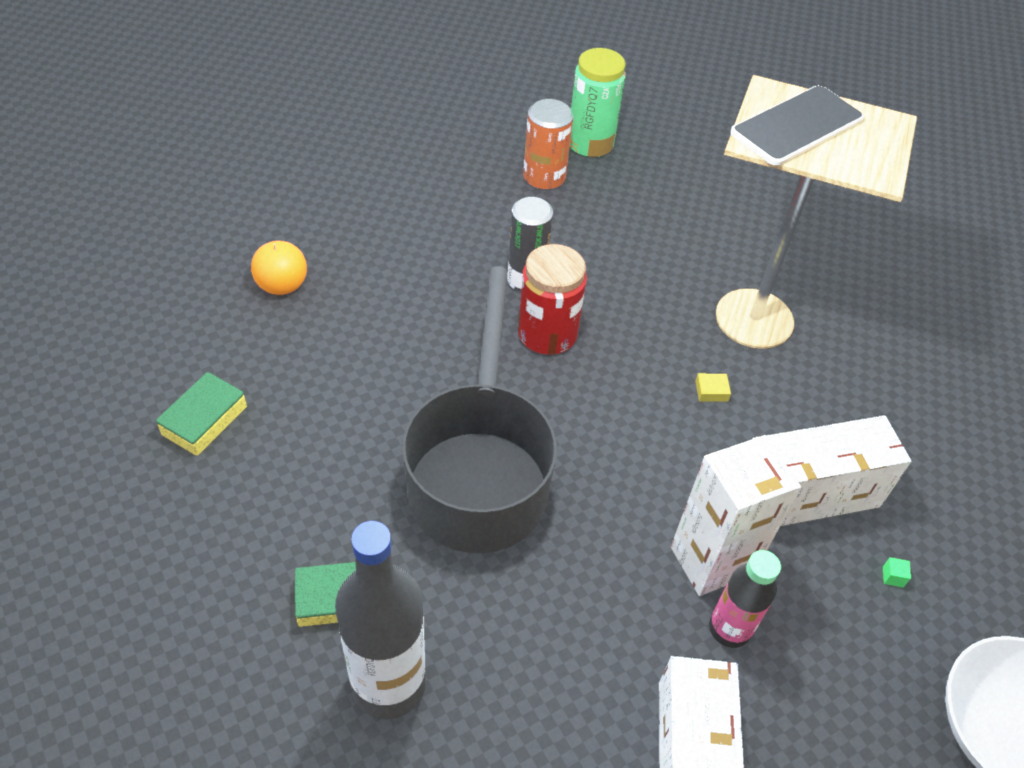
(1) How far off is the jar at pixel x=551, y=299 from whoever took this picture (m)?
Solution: The camera is 1.19m from the jar at pixel x=551, y=299.
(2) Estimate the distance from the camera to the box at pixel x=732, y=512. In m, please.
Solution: About 0.94m from the camera.
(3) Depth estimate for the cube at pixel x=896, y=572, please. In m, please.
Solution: That's 1.08m.
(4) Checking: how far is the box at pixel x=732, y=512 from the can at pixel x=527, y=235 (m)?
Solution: Straight line: 0.49m.
